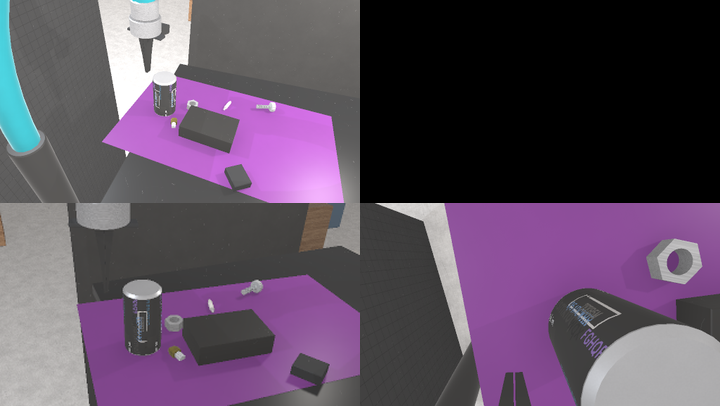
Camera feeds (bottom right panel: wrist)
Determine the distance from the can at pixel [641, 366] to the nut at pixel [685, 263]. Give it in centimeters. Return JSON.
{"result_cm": 14.8}

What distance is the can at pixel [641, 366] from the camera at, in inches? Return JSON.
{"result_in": 3.9}

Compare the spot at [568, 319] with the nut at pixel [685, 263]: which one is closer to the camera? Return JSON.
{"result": "spot at [568, 319]"}

